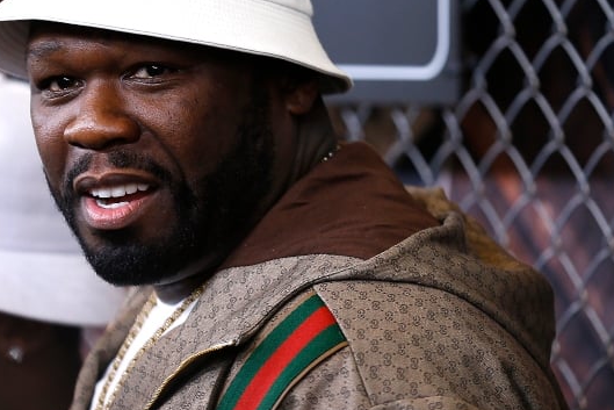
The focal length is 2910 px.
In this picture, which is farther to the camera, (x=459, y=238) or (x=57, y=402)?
(x=57, y=402)

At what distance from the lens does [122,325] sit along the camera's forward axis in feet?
14.1

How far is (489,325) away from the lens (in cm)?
348

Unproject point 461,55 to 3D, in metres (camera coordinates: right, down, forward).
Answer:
(0.29, -0.28, 5.39)

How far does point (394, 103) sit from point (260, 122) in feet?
6.04

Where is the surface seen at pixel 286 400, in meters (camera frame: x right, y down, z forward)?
(-0.02, 0.21, 3.21)

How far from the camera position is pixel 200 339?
3498 mm

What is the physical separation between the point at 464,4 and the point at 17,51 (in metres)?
1.49

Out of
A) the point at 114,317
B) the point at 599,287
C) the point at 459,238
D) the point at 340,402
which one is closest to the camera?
the point at 340,402

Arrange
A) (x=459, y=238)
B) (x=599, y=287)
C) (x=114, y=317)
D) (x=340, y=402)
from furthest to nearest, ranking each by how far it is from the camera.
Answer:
1. (x=599, y=287)
2. (x=114, y=317)
3. (x=459, y=238)
4. (x=340, y=402)

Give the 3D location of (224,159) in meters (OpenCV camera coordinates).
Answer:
(-0.10, -0.06, 3.69)

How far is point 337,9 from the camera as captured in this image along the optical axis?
18.1 feet

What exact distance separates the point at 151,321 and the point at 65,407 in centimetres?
72

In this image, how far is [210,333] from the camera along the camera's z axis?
348 centimetres

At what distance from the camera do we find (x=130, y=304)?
4.34 meters

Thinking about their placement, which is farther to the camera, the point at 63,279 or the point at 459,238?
the point at 63,279

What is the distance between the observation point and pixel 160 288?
4002mm

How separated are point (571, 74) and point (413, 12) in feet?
1.10

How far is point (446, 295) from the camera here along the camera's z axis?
3452 millimetres

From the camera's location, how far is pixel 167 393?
11.4 ft

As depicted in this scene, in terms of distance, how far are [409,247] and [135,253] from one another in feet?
1.37

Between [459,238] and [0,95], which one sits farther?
[0,95]

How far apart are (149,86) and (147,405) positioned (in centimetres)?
43
